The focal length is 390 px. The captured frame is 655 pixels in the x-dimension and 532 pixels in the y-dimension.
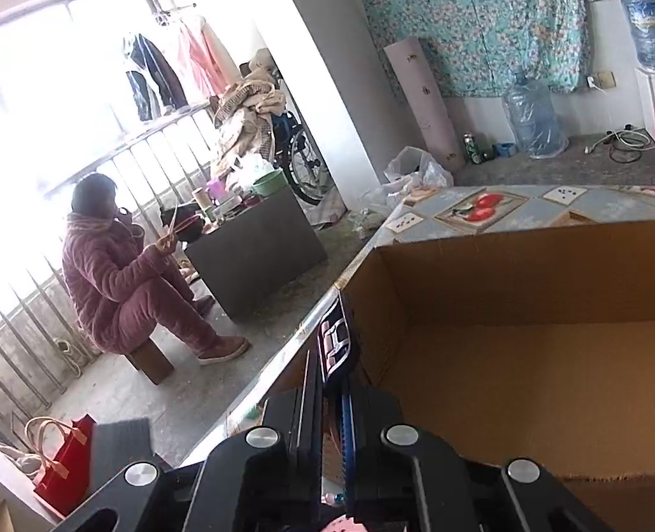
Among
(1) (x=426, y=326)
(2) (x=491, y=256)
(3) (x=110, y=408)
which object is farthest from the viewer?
(3) (x=110, y=408)

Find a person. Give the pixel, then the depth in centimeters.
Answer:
(128, 278), 127.3 centimeters

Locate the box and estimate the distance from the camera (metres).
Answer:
(522, 354), 0.326 metres

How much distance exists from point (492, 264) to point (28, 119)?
8.984 feet

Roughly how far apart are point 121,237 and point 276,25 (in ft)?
4.162

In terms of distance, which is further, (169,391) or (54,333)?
(54,333)

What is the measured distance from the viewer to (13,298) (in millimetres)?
1820

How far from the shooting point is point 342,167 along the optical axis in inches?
80.94

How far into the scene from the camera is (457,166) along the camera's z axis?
2061 millimetres

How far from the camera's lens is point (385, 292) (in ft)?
1.402

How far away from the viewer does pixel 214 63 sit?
90.35 inches

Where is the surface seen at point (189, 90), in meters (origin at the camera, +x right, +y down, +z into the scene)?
(-0.846, -1.079, 2.126)

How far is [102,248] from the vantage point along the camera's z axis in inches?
52.65

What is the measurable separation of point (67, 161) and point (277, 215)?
1.586 metres

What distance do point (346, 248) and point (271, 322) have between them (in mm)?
525

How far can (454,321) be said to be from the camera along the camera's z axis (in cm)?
40.1

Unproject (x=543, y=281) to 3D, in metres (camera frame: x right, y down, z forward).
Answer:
(0.199, 0.014, 0.322)

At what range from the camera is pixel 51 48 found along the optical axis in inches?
74.45

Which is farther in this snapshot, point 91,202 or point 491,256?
point 91,202
